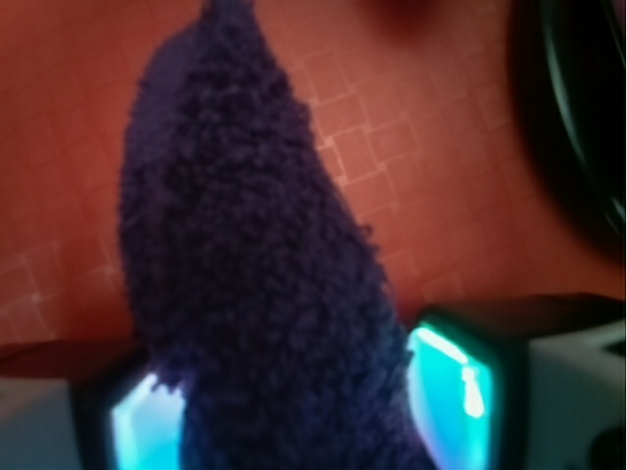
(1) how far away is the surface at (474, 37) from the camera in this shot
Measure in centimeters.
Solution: 6.7 centimeters
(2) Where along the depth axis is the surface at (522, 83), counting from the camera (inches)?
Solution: 2.6 inches
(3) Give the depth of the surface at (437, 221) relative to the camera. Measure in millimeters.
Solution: 65 millimeters
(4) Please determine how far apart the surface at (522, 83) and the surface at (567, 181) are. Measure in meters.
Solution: 0.024 meters
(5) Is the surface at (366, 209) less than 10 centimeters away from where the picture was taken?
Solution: yes
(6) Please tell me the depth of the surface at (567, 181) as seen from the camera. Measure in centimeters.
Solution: 6.6 centimeters
